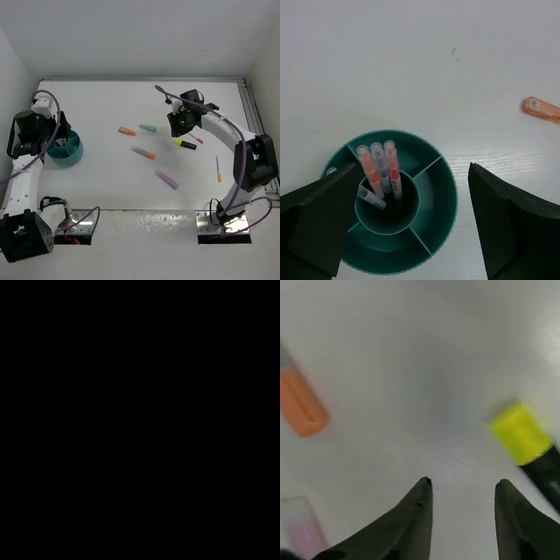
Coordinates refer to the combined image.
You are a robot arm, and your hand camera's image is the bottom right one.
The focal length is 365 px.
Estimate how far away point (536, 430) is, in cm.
22.2
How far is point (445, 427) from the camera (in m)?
0.240
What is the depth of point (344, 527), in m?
0.274
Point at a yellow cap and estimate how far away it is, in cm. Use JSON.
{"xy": [520, 432], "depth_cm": 22.1}
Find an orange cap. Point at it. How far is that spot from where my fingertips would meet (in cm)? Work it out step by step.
Where the fingertips would meet: pixel (463, 486), depth ≈ 14.9 cm
Orange cap: pixel (296, 402), depth ≈ 23.2 cm
Ahead = object depth - fingertip depth = 23.2 - 14.9 = 8.3 cm
Right of the fingertips ≈ -10.9 cm
Down from the fingertips ≈ -4.1 cm
Distance = sqrt(ahead^2 + right^2 + down^2) = sqrt(8.3^2 + (-10.9)^2 + (-4.1)^2) = 14.3 cm
